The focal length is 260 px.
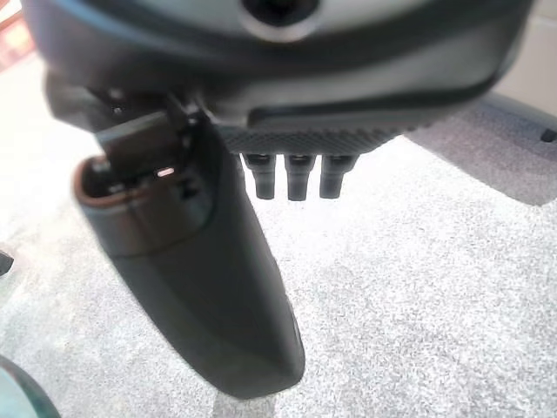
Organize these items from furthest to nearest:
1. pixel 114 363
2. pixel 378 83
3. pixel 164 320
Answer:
pixel 114 363 → pixel 164 320 → pixel 378 83

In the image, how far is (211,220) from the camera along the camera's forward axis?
0.074 meters

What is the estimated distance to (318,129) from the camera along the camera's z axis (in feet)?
0.267

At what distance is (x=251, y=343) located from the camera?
0.315ft

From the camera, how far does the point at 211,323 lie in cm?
8.7

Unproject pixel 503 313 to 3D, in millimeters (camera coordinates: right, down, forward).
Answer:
(347, 148, 408)

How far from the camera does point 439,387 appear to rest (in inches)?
15.32

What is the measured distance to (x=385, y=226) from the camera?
0.534 m

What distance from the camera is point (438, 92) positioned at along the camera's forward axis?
0.065m

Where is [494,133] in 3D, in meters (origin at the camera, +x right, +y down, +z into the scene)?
(0.470, -0.183, 0.575)

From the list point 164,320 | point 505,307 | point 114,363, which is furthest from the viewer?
point 114,363

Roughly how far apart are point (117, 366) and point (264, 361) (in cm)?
59.9

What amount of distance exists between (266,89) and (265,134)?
0.029 metres

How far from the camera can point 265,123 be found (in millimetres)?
75

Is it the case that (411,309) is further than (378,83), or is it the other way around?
(411,309)

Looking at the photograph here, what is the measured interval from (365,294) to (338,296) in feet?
0.159

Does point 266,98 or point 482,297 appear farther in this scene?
point 482,297

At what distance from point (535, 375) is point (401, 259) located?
23.4 cm

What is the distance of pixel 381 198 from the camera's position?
571mm

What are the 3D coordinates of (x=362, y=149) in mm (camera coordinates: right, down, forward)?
(34, -28, 106)

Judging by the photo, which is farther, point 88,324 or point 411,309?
point 88,324

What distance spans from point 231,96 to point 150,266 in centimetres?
4.9

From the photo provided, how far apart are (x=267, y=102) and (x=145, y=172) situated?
1.48 inches
